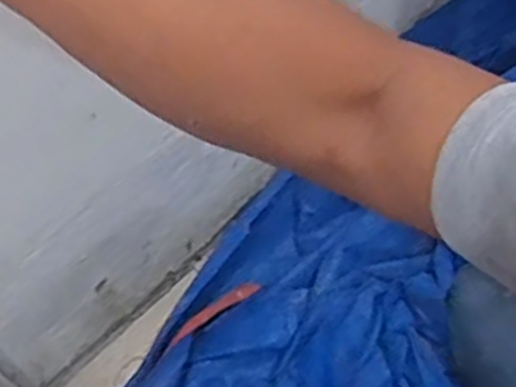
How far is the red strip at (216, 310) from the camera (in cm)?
98.4
